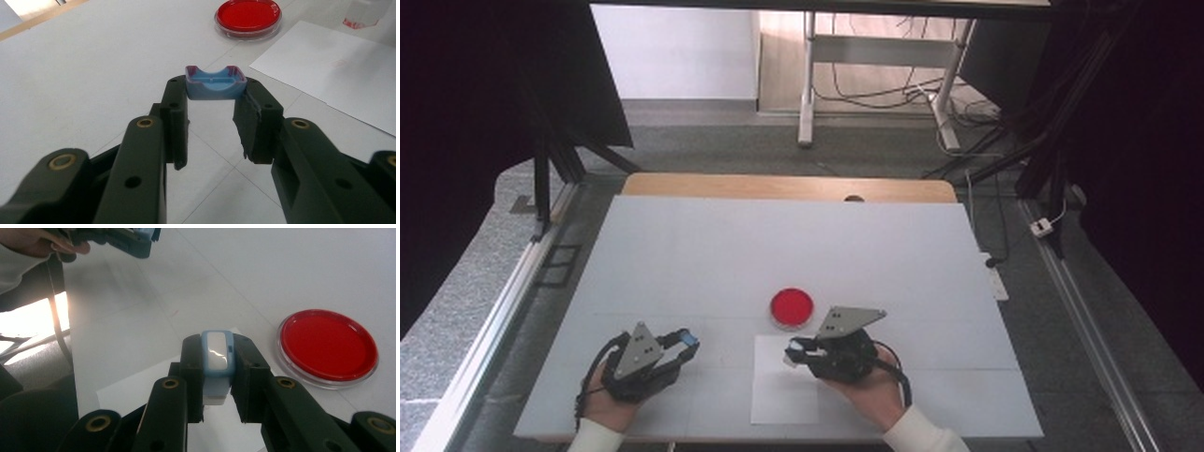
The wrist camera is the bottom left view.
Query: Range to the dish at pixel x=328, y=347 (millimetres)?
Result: ~175 millimetres
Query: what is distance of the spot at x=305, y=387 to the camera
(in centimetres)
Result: ~16.9 centimetres
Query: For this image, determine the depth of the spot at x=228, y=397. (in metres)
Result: ~0.169 metres
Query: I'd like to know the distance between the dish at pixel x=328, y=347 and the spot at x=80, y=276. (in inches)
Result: ~12.9 inches
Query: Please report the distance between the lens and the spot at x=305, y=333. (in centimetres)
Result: ~18.5 centimetres
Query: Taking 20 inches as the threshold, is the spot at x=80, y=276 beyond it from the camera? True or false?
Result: False
